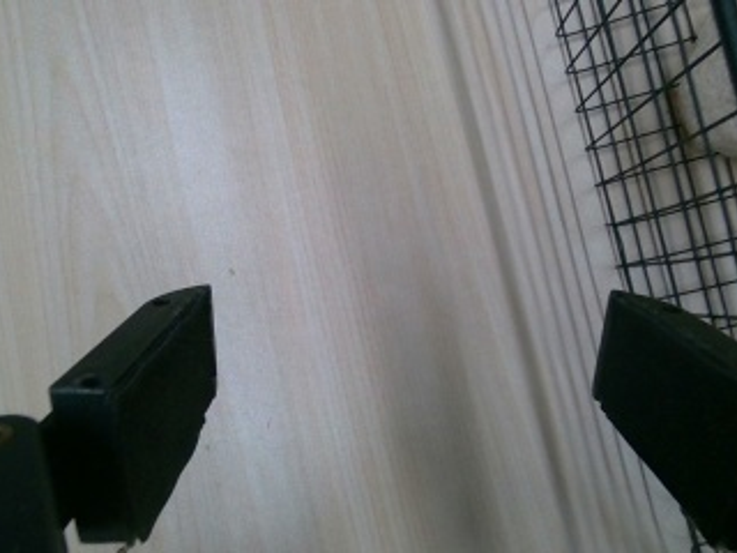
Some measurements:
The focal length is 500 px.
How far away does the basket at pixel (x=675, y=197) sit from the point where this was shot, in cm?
16.5 cm
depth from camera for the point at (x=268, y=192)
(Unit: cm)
17.5 cm
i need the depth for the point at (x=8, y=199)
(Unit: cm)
18.1 cm
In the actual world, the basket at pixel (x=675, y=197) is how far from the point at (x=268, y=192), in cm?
13.6 cm
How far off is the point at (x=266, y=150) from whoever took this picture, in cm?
17.5 cm
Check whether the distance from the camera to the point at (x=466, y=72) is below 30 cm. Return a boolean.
true
